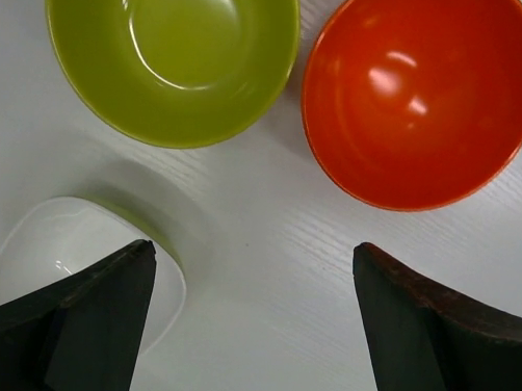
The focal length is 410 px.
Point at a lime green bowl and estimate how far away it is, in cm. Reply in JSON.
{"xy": [176, 42], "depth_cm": 22.4}
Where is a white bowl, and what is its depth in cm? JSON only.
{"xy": [64, 234], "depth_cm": 26.4}
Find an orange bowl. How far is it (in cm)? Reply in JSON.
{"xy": [425, 73], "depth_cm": 21.9}
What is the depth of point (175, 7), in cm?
21.8
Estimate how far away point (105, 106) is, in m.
0.197
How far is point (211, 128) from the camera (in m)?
0.206
